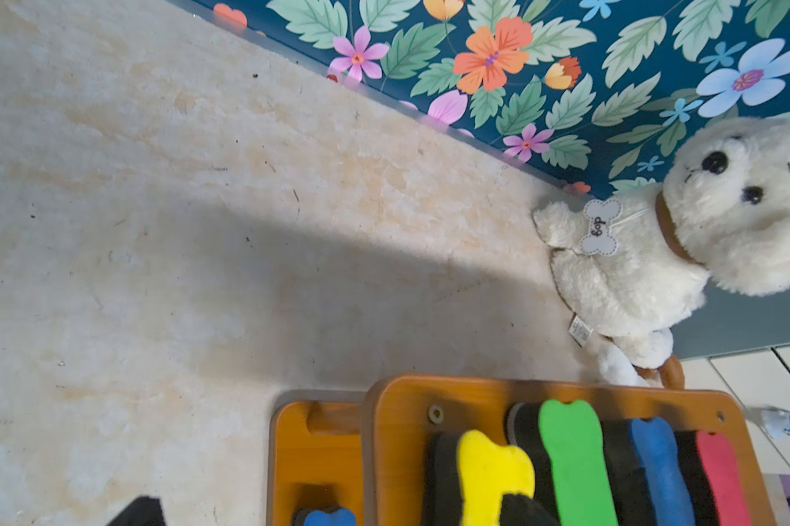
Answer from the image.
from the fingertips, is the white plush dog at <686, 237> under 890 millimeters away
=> yes
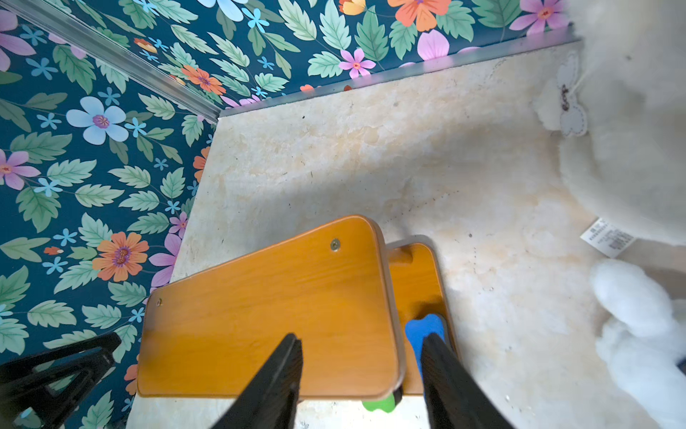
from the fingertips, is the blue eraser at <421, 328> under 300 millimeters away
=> yes
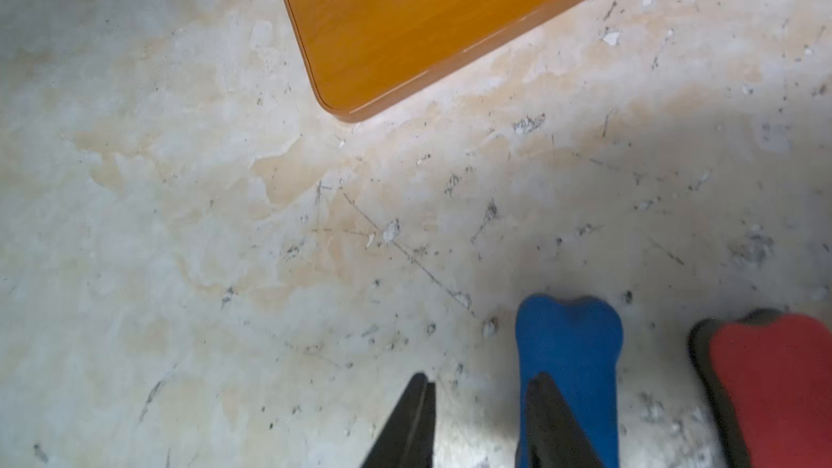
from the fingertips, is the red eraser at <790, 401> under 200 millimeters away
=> yes
